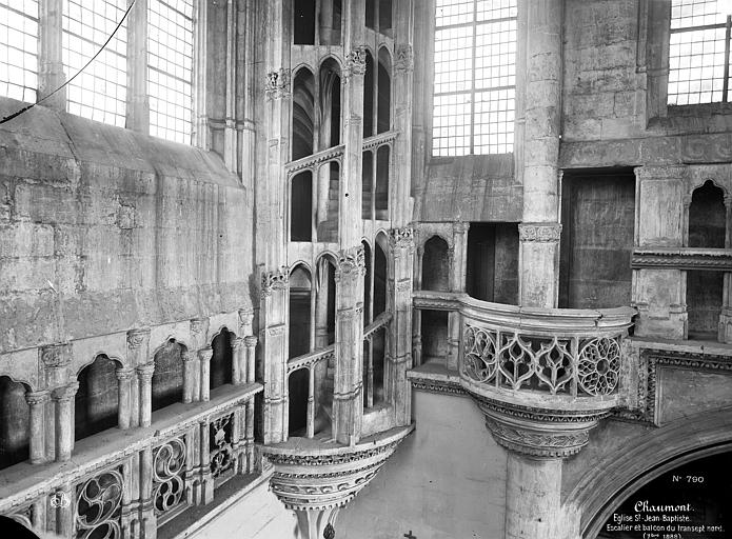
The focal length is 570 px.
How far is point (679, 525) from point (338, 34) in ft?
35.2

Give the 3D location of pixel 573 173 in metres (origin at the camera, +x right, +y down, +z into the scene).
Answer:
(3.58, -1.66, 9.80)

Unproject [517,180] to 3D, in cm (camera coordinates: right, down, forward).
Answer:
(260, -153, 974)

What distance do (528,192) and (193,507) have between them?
22.4 ft

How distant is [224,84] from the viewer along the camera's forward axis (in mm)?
7973

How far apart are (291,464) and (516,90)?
23.3ft

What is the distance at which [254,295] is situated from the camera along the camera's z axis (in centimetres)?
802

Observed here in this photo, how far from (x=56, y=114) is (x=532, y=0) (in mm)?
7330

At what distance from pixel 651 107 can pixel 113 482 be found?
923cm

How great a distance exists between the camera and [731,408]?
8289 mm

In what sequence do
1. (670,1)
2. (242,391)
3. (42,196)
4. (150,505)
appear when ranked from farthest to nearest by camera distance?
1. (670,1)
2. (242,391)
3. (150,505)
4. (42,196)

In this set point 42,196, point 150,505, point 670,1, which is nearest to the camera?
point 42,196

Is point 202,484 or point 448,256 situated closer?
point 202,484

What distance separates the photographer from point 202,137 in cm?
780

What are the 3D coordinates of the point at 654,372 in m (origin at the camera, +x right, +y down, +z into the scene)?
(4.37, 1.56, 8.61)

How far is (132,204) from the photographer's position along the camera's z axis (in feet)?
20.2

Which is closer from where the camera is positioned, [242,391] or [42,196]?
[42,196]

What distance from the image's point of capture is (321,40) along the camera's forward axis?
8.59 metres

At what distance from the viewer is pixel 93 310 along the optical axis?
562 centimetres

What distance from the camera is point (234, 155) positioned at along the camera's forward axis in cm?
797

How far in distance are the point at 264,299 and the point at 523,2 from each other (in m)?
6.66

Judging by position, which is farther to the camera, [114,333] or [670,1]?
[670,1]

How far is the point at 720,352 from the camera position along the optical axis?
8.14 metres
